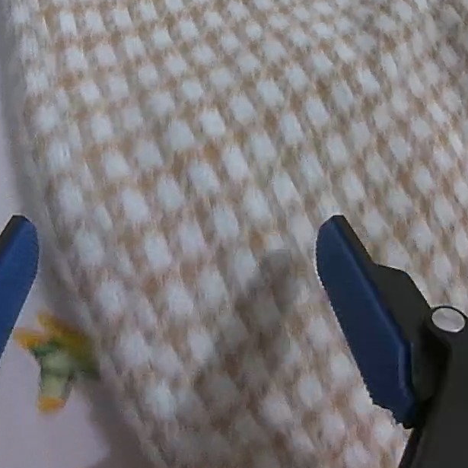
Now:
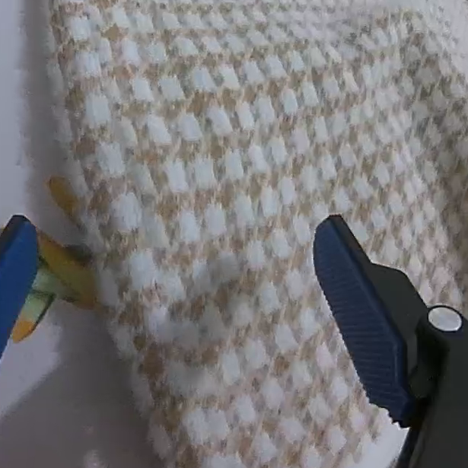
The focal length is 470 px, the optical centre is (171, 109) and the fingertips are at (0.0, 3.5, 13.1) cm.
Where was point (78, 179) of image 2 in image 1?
[62, 267]
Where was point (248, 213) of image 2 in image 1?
[251, 272]
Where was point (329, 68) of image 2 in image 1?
[338, 73]
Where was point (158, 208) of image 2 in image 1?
[141, 289]
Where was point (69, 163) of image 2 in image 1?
[56, 257]
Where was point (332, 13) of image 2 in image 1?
out of view
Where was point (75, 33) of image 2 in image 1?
[43, 126]
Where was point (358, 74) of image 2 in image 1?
[377, 69]
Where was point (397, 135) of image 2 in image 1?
[440, 124]
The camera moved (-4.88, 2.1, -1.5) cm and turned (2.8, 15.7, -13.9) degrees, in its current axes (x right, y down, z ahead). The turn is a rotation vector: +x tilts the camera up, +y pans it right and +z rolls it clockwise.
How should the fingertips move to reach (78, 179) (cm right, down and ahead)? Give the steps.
Match in image 1: (62, 267)
Lens distortion: noticeable, but triangulation still works here
With the camera's turn undone = (62, 267) rotated by (-2.8, -15.7, 13.9) degrees = (-134, 262)
Parallax in x = -134 - 78 = -212 px
Pixels from centre = -134 - 171 = -305 px
Depth = (focal length · move right - pixels from centre · move ahead) / parallax = (470 · (-4.88) - (-305) · (-1.5)) / (-212) = (-2293.6 - 457.5) / (-212) = -2751.1 / (-212) = 13.0 cm
Right of the camera = (x - centre x) · depth / focal length = (78 - 171) · 13.0 / 470 = -2.6 cm
Down from the camera = (y - centre y) · depth / focal length = (179 - 109) · 13.0 / 470 = 1.9 cm
Offset = (right, down, depth) - fingertips = (-2.6, 1.9, 13.0) - (0.0, 3.5, 13.1) = (-2.6, -1.6, -0.1) cm
Between the fingers? maybe
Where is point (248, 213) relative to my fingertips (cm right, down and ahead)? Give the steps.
Match in image 1: (251, 272)
Lens distortion: noticeable, but triangulation still works here
With the camera's turn undone = (251, 272) rotated by (-2.8, -15.7, 13.9) degrees = (77, 298)
Parallax in x = 77 - 248 = -171 px
Pixels from centre = 77 - 171 = -94 px
Depth = (focal length · move right - pixels from centre · move ahead) / parallax = (470 · (-4.88) - (-94) · (-1.5)) / (-171) = (-2293.6 - 141) / (-171) = -2434.6 / (-171) = 14.2 cm
Right of the camera = (x - centre x) · depth / focal length = (248 - 171) · 14.2 / 470 = 2.3 cm
Down from the camera = (y - centre y) · depth / focal length = (213 - 109) · 14.2 / 470 = 3.1 cm
Offset = (right, down, depth) - fingertips = (2.3, 3.1, 14.2) - (0.0, 3.5, 13.1) = (2.3, -0.4, 1.1) cm
Between the fingers? maybe
